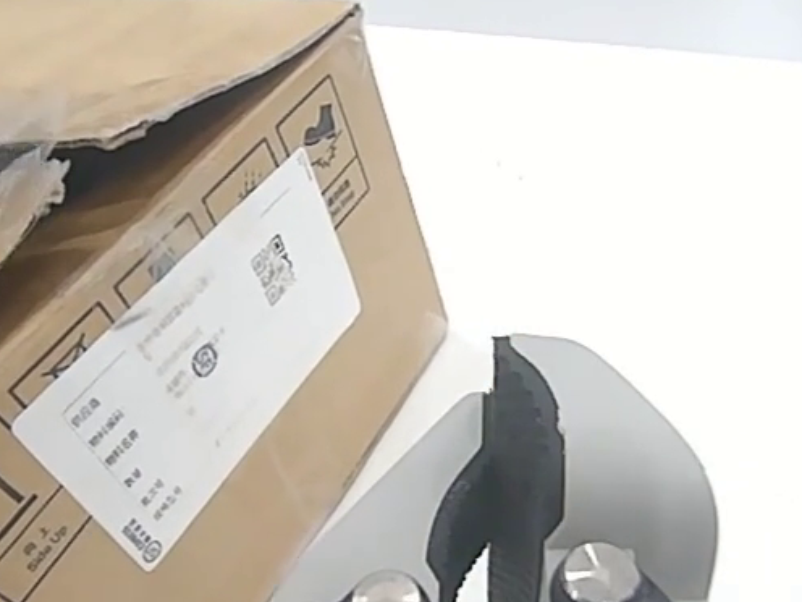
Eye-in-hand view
- Estimate depth: the white label located at x=196, y=337. Give it in millimetres. No need to be exact.
- 244 mm.
- What does the white label located at x=196, y=337 measure lengthwise, in millimetres? No need to be exact.
- 127 mm.
